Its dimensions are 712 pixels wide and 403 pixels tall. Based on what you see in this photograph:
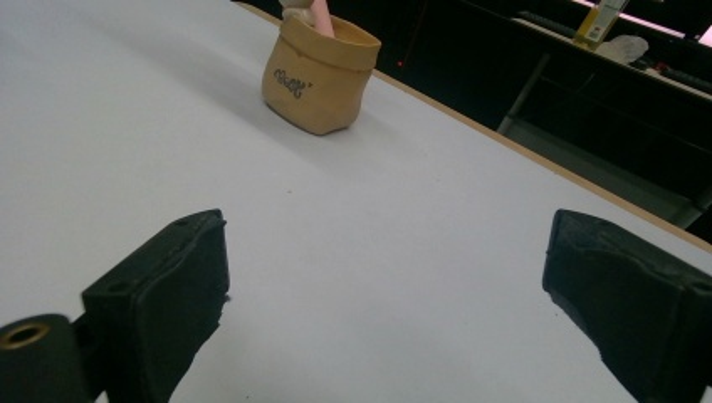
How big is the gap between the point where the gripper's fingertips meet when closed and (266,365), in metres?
0.076

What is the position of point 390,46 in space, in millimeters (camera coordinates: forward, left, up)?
(1791, -173, 763)

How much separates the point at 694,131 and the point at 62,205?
181.7cm

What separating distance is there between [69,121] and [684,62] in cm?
170.4

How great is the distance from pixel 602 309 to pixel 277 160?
0.211 m

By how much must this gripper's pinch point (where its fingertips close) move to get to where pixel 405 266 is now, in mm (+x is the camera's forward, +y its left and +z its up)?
(95, -20, -30)

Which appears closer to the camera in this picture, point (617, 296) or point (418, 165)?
point (617, 296)

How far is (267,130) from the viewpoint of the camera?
0.281 meters

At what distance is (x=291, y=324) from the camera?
0.156 metres

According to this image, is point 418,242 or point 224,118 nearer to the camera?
point 418,242

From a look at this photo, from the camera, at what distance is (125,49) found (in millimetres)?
316

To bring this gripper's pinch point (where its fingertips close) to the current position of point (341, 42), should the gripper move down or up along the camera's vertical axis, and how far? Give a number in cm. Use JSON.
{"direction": "up", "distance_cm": 11.8}

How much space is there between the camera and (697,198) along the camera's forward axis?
1.357 metres

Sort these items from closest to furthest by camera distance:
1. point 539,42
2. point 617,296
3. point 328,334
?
point 617,296 → point 328,334 → point 539,42

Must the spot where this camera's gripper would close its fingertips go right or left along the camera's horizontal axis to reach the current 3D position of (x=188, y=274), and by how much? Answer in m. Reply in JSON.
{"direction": "left", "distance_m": 0.042}

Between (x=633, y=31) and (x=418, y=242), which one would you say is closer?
(x=418, y=242)

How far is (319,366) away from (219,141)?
0.168 m

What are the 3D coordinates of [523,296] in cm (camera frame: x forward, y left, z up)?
(21.7, -10.0, -5.7)

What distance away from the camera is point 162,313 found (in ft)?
0.206

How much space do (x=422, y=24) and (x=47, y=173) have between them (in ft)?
6.044

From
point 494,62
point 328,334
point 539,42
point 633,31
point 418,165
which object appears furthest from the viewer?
point 494,62

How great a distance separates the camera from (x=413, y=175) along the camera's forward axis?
0.295m

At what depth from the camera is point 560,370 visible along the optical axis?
0.591 feet

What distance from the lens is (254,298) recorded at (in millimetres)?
161

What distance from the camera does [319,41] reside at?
0.255 meters

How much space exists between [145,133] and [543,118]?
1674mm

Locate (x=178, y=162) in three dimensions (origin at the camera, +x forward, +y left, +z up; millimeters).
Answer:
(219, 106, 24)
